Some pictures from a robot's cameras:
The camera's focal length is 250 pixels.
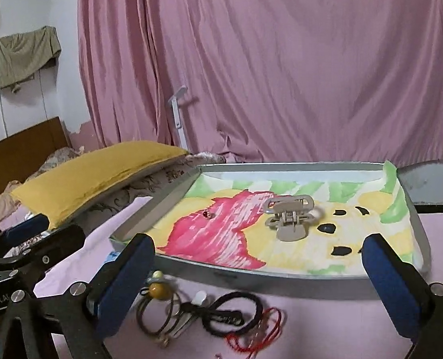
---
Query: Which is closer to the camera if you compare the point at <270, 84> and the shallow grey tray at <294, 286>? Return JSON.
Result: {"answer": "shallow grey tray at <294, 286>"}
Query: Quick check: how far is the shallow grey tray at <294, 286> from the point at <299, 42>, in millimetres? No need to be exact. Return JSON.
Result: {"answer_mm": 1132}
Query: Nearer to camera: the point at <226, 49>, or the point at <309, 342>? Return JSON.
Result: {"answer": "point at <309, 342>"}
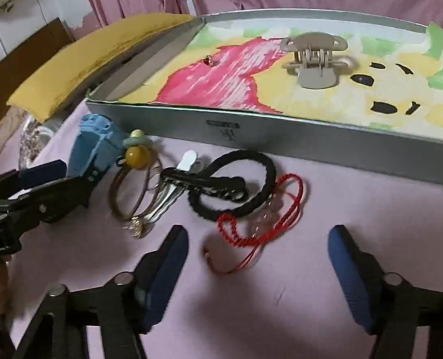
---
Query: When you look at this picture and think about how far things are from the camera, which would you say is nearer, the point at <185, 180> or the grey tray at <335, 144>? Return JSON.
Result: {"answer": "grey tray at <335, 144>"}
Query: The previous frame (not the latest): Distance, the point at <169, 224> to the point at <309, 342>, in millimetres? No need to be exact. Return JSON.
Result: {"answer_mm": 249}
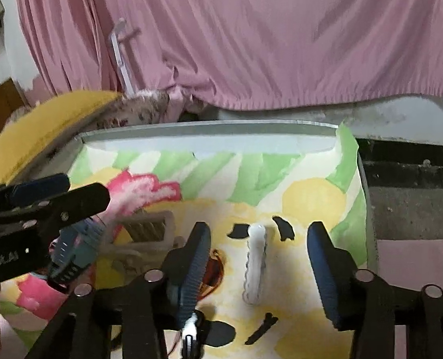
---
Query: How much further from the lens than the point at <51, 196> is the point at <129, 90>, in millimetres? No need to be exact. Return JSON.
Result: {"answer_mm": 1043}
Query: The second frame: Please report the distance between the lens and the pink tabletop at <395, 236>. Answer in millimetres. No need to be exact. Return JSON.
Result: {"answer_mm": 105}
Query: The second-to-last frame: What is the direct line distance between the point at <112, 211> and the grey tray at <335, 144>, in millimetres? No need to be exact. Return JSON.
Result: {"answer_mm": 154}
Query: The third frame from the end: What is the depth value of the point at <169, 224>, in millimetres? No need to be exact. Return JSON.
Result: {"answer_mm": 352}
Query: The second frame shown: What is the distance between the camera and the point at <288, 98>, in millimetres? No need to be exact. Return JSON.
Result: {"answer_mm": 186}
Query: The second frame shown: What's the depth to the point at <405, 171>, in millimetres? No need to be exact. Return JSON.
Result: {"answer_mm": 115}
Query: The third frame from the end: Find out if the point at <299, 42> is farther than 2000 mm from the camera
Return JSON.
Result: {"answer": false}
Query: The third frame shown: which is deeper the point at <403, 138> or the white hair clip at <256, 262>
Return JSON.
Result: {"answer": "point at <403, 138>"}
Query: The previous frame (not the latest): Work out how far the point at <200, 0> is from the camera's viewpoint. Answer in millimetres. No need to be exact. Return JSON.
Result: {"answer_mm": 1095}
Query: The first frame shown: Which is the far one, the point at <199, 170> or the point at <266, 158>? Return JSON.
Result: {"answer": "point at <266, 158>"}
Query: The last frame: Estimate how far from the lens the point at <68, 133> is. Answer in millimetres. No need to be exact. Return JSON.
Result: {"answer_mm": 615}
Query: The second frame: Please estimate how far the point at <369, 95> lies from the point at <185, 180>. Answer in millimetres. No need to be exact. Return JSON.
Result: {"answer_mm": 157}
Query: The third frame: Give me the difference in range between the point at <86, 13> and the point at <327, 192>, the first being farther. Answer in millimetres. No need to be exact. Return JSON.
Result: {"answer_mm": 785}
